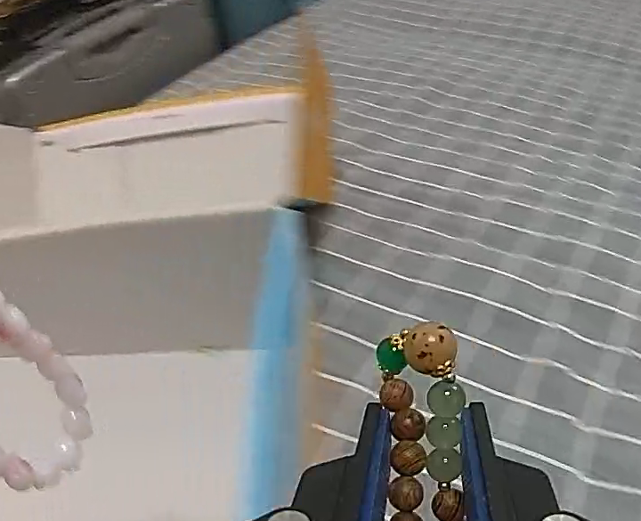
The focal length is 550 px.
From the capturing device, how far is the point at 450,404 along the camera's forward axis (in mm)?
112

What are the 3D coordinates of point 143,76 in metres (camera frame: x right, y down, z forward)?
(-0.323, -0.322, 0.902)

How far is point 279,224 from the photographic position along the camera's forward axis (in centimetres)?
30.2

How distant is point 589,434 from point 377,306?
182mm

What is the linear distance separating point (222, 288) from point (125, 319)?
3.40 inches

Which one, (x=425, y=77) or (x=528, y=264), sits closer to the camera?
(x=528, y=264)

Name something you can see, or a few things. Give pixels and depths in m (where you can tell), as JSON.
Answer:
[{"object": "box", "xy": [87, 296], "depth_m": 0.370}, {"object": "brown wooden bead bracelet", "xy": [412, 500]}, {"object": "grey checked bed", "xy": [639, 153], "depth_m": 0.560}]

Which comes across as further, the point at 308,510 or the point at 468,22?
the point at 468,22

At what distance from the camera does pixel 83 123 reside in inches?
22.15

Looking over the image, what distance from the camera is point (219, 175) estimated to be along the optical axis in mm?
547

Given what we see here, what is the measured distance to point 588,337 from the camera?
1.173ft

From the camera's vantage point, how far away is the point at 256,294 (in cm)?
35.9

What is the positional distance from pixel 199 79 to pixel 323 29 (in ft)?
0.888

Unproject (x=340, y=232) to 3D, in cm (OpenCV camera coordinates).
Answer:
(1.8, -2.6, 49.5)

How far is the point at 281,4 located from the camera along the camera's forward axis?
1.074 m

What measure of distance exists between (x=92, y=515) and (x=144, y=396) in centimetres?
9.7

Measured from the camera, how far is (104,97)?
2.800 feet
